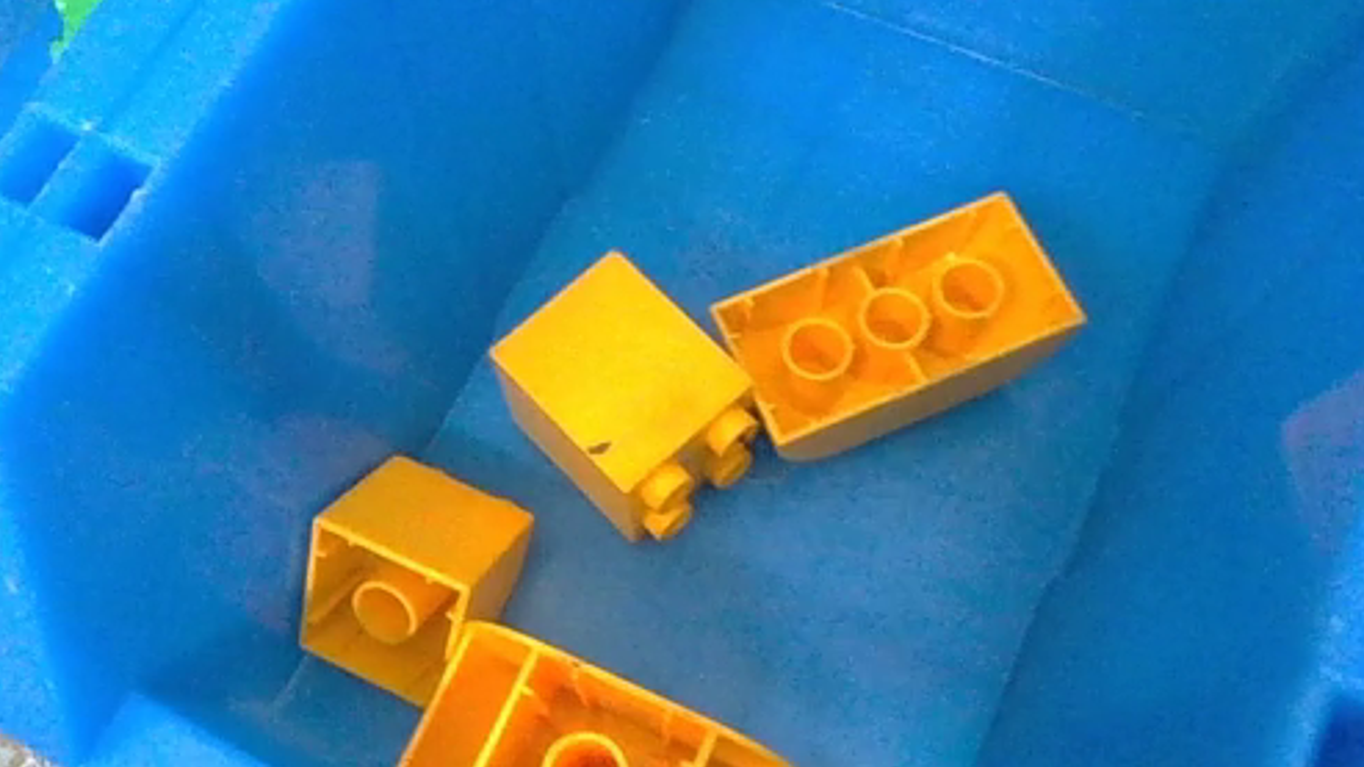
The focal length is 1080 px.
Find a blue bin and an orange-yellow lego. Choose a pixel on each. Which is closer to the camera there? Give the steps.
Blue bin: at (1105, 638), depth ~ 16.0 cm
Orange-yellow lego: at (919, 319), depth ~ 20.6 cm
Comparison: 16.0 < 20.6
Closer: blue bin
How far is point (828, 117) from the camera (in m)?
0.24
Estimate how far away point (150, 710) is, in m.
0.16
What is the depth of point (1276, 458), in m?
0.13
